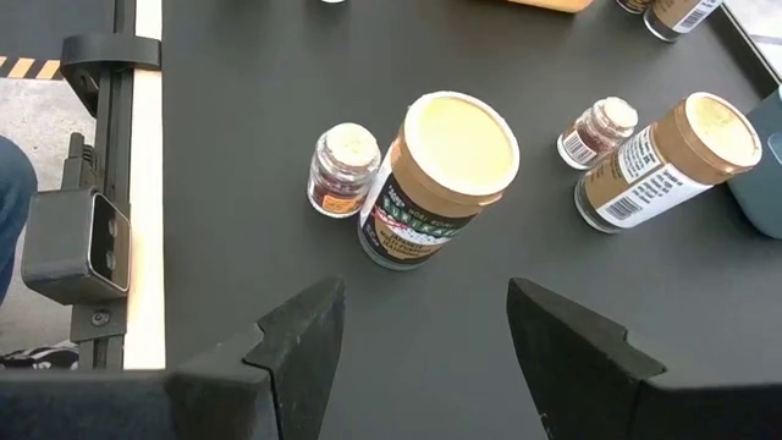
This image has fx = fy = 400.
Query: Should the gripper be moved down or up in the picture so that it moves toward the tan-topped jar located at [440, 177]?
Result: Up
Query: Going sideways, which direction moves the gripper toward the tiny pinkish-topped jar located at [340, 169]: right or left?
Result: Left
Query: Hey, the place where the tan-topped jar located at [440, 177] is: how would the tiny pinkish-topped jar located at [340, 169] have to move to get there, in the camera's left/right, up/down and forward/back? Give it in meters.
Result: 0.051 m to the right, then 0.011 m down, then 0.054 m back
